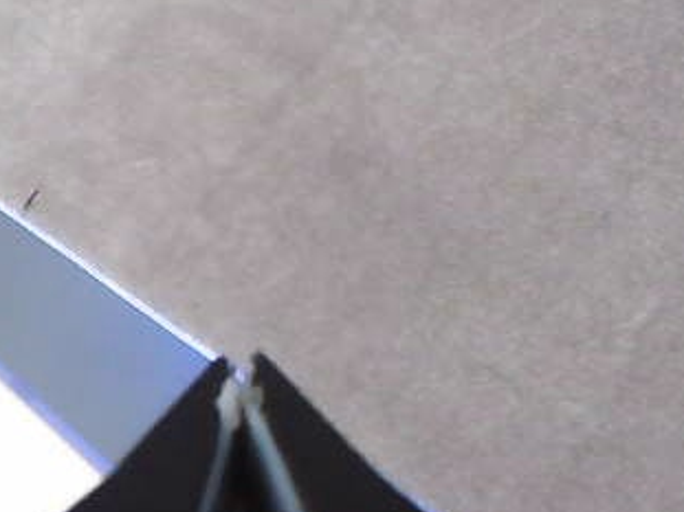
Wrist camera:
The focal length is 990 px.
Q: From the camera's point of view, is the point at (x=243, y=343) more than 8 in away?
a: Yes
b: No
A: a
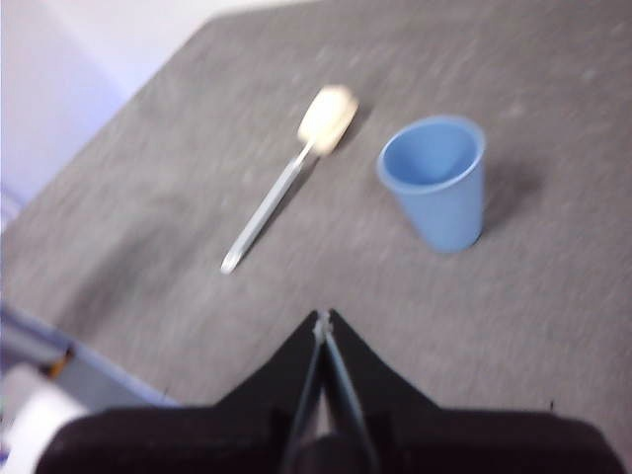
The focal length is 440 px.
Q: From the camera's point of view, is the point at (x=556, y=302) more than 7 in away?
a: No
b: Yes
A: b
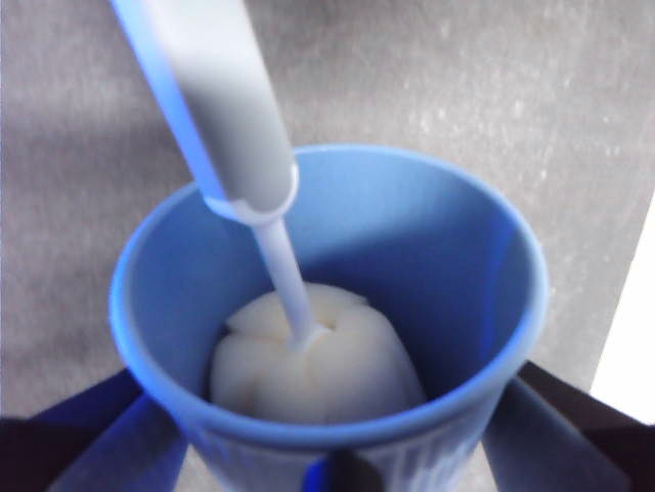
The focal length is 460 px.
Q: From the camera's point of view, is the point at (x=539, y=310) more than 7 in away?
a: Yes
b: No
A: b
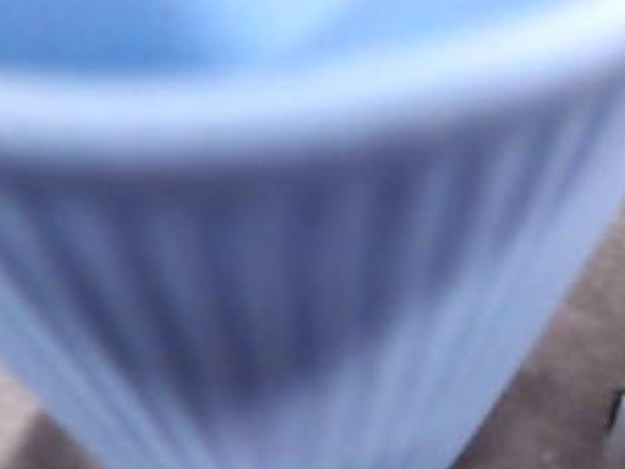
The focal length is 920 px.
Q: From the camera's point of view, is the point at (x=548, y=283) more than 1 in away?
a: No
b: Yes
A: b
